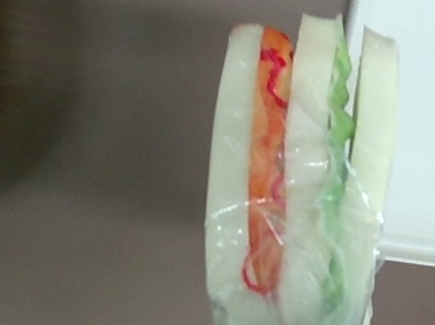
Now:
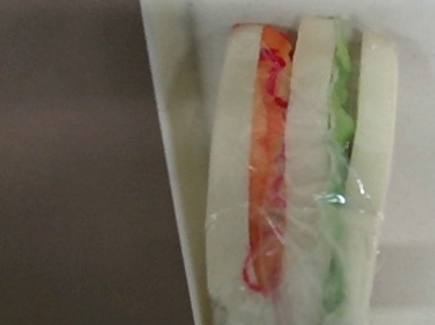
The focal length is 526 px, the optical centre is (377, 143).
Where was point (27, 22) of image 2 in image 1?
hidden
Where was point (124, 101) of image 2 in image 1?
hidden
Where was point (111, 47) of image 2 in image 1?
hidden
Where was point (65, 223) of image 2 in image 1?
hidden
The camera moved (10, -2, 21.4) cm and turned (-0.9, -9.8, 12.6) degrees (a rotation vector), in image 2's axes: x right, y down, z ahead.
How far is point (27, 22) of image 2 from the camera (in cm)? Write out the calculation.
In image 1: hidden, so can't triangulate
Depth by eye ≈ 17.1 cm
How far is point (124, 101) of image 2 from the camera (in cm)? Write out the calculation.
In image 1: hidden, so can't triangulate
Depth by eye ≈ 18.0 cm
